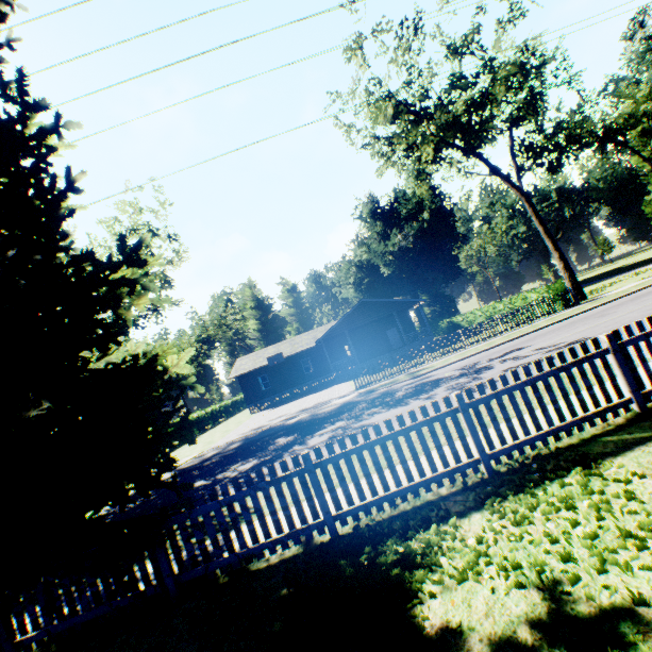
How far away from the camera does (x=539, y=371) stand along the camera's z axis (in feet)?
17.4

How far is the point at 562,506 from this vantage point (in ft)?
12.4

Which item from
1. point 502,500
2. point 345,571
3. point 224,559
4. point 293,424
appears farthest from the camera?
point 293,424

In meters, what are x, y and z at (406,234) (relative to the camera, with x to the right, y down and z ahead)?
(10.51, -11.92, 44.28)

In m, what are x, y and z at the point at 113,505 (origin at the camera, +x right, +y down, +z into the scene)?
(-2.53, 2.13, 4.06)

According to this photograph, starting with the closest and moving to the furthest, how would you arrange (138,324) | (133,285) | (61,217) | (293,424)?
(133,285) → (61,217) → (293,424) → (138,324)

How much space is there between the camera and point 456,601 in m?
3.12

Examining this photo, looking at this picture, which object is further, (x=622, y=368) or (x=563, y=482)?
(x=622, y=368)

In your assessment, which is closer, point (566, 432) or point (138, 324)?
point (566, 432)

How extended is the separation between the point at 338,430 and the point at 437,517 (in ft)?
25.7

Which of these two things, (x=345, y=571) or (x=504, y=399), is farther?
(x=504, y=399)

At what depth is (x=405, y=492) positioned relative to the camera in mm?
5116

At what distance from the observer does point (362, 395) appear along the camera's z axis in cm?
1848

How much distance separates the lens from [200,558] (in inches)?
230

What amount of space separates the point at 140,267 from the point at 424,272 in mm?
48857

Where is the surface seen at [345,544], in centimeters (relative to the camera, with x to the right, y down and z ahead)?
(26, 298, 467)

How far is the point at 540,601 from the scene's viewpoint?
2.81 metres

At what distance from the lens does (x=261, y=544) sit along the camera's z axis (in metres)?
5.09

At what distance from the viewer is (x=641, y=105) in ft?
123

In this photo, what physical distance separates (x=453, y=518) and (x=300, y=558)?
7.30 ft

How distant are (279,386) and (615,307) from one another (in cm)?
2935

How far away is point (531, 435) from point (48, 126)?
856cm

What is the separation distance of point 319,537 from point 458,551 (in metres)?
2.22
